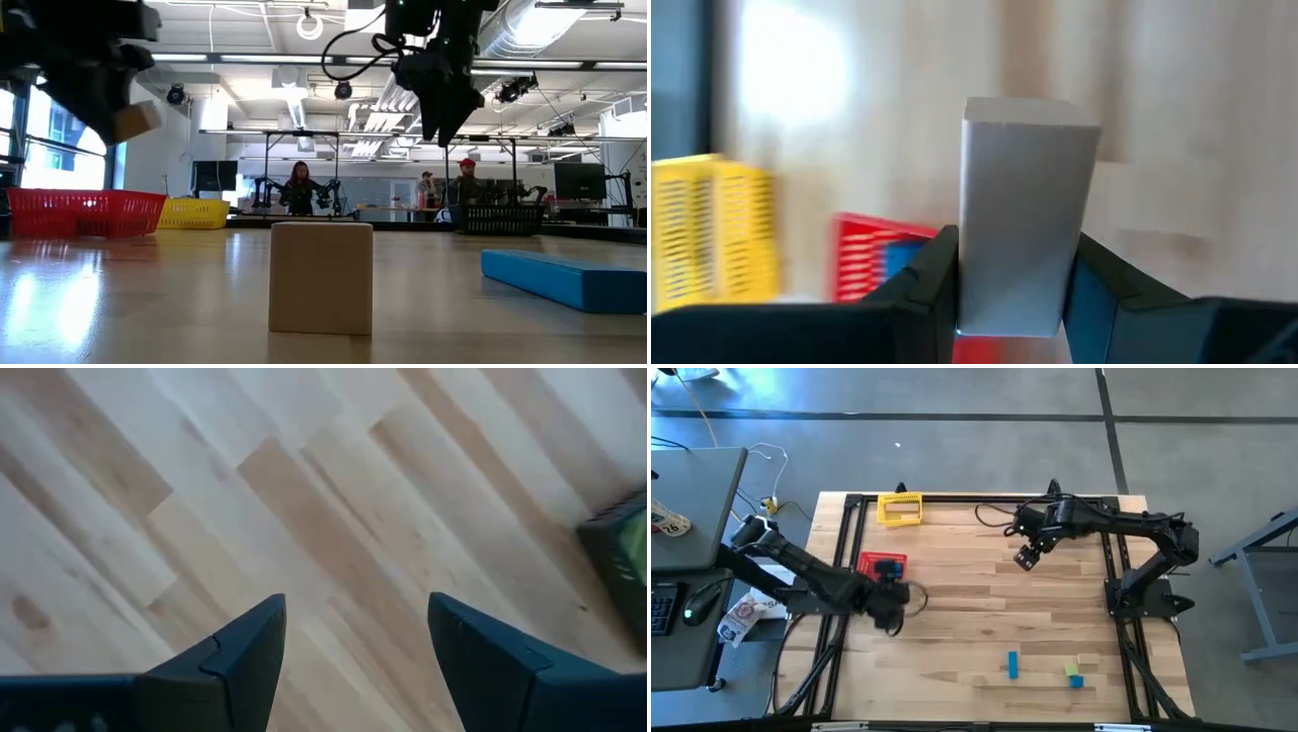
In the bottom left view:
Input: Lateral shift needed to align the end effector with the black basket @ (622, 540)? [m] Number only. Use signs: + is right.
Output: 0.190
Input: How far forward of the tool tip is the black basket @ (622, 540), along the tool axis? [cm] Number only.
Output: 11.6
